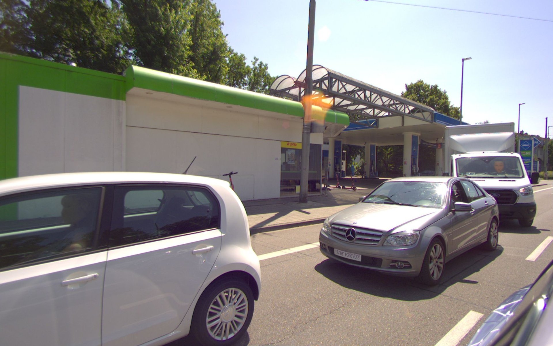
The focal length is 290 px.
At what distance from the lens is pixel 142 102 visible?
28.5 ft

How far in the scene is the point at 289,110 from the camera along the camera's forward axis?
10.9 metres

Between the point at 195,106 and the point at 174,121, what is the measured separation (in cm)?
96

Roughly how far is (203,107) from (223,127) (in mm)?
1023

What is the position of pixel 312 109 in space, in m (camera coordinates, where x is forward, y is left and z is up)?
(11.81, -1.65, 2.38)

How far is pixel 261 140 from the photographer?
38.3 ft

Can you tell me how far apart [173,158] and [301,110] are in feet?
17.1

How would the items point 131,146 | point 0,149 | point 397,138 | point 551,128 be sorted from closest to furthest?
1. point 0,149
2. point 131,146
3. point 397,138
4. point 551,128

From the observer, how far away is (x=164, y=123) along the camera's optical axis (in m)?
9.10

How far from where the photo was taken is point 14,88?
6669 millimetres

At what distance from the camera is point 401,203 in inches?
187

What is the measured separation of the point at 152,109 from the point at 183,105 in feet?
3.38

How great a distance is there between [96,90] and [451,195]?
880 centimetres

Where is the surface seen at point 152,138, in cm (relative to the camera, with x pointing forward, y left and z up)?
(894, 378, 94)

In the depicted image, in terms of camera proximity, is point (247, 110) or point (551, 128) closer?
point (247, 110)

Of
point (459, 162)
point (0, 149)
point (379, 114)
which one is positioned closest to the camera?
point (0, 149)

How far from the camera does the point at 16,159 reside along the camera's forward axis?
265 inches

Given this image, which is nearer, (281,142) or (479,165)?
(479,165)

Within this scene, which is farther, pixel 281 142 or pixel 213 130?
pixel 281 142

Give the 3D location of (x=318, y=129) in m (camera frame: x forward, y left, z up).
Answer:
(11.39, -1.82, 1.56)

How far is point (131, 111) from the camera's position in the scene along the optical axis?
8499 mm

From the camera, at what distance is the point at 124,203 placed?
8.32 feet

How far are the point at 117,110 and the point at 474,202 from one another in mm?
8759
